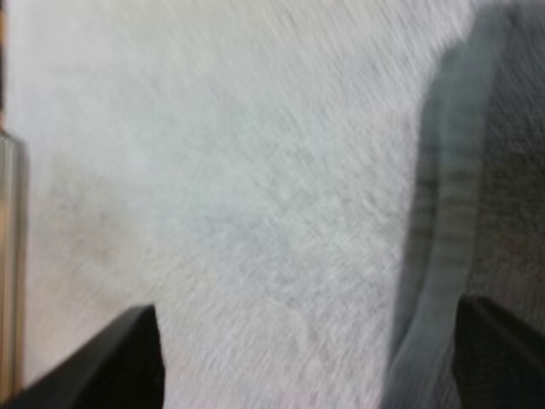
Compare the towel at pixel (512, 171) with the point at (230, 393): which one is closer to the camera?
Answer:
towel at pixel (512, 171)
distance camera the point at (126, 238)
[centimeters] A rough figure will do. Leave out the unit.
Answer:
36
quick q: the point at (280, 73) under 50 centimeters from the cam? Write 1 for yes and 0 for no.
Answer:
1
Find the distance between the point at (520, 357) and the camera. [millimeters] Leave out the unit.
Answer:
110
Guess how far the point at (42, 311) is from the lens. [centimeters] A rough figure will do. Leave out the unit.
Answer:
49
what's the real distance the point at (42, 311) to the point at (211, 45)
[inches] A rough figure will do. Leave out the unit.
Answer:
13
